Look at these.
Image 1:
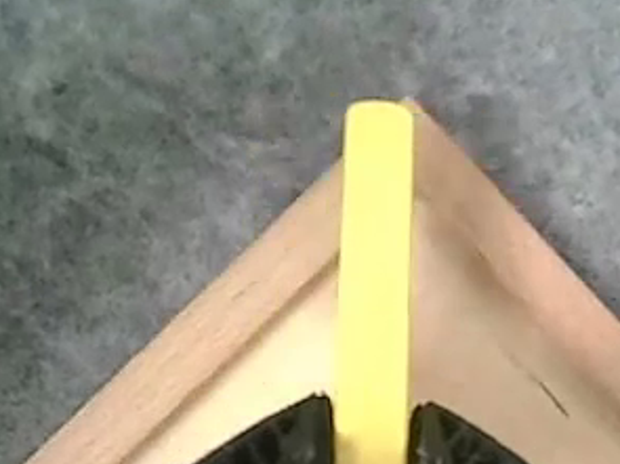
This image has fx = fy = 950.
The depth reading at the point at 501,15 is one hundred fifty-seven millimetres.
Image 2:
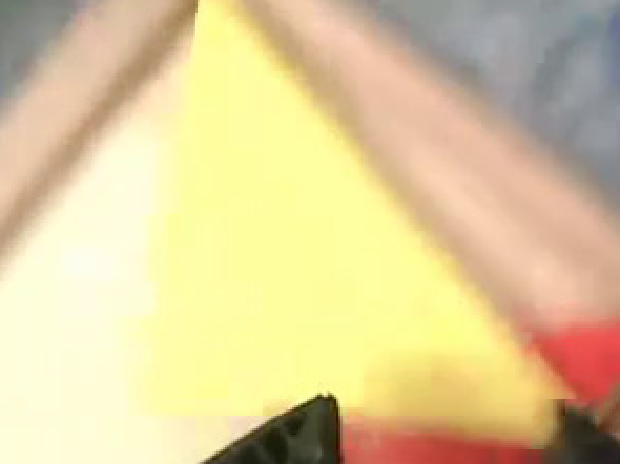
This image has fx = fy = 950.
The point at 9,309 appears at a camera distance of one hundred sixty-three millimetres.
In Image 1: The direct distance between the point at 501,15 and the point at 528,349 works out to fifty-six millimetres.
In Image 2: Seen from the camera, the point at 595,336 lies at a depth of one hundred fifty-seven millimetres.
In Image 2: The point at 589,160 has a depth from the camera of one hundred sixty-six millimetres.
